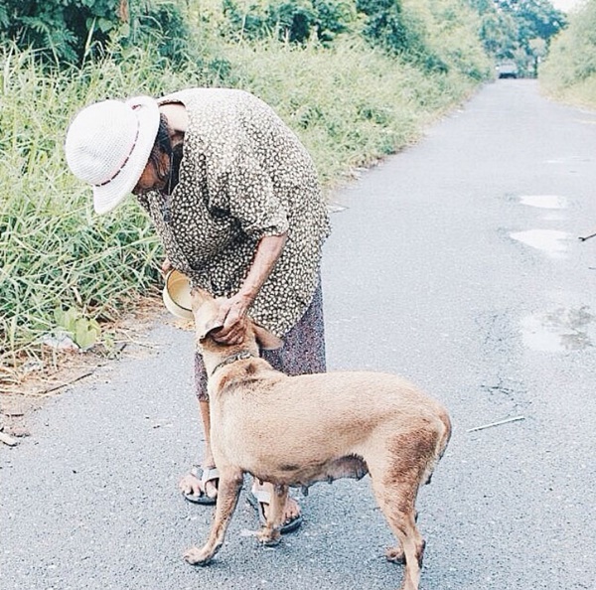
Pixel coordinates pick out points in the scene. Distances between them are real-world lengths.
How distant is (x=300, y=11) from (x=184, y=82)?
28.2 feet

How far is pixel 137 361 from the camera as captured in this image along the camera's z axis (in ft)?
16.0

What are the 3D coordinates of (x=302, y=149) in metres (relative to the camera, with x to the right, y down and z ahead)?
(0.02, -0.52, 3.07)

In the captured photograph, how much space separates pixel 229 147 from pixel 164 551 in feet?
4.79

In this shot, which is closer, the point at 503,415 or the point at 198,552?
the point at 198,552

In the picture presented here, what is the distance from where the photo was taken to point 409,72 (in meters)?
21.4

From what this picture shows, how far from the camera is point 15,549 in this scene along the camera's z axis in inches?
121

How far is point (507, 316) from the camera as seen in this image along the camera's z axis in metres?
5.76

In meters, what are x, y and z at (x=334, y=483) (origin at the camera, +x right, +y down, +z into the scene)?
(0.15, 0.78, 3.56)

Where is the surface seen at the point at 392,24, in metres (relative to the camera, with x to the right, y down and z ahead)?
(2.42, -6.90, 21.94)

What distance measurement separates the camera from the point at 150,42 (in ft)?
27.8

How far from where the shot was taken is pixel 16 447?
3832mm

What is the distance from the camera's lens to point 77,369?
4.68 meters

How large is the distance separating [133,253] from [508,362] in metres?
2.55

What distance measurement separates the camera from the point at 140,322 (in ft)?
18.0

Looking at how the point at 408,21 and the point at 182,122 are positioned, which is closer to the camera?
the point at 182,122

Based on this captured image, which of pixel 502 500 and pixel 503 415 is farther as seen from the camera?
pixel 503 415

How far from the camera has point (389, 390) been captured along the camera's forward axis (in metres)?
2.70

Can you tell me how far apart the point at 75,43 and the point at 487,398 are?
18.2 feet

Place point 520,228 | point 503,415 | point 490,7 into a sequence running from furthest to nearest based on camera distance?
1. point 490,7
2. point 520,228
3. point 503,415

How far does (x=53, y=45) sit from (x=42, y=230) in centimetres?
282

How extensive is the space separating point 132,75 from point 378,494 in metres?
5.84

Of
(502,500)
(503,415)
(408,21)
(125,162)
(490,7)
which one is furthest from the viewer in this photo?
(490,7)
